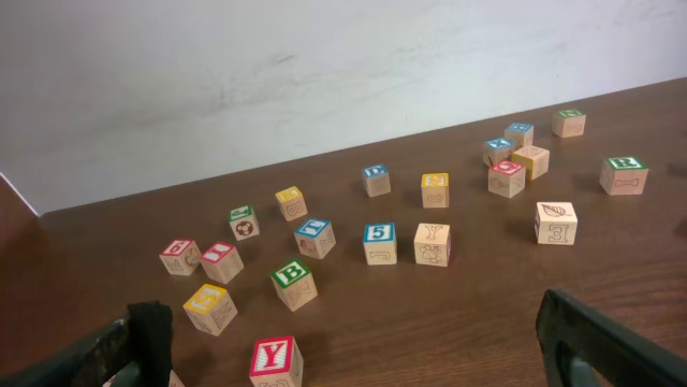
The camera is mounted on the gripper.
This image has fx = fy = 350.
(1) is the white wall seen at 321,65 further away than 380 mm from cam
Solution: Yes.
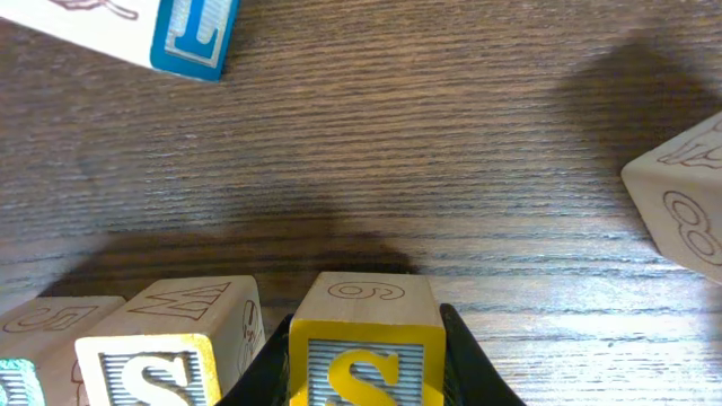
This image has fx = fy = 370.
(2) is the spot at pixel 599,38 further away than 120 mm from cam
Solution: No.
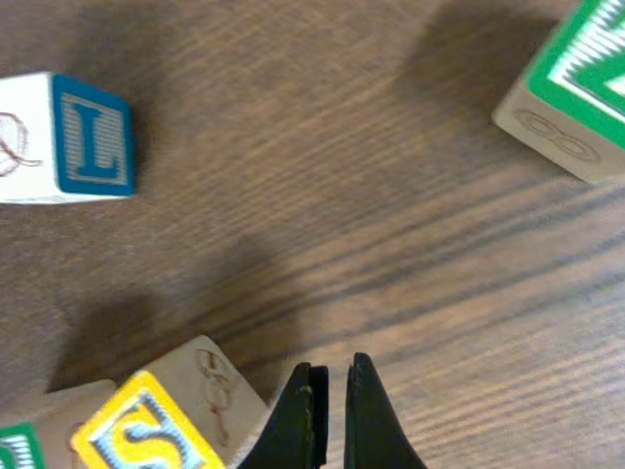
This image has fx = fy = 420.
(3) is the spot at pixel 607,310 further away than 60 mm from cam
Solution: Yes.
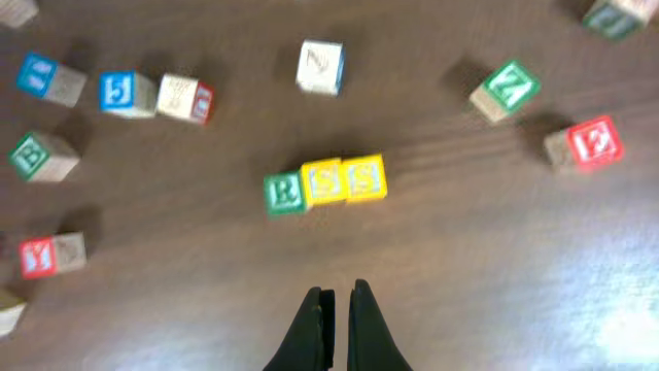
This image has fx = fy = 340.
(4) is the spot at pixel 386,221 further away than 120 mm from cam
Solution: Yes.
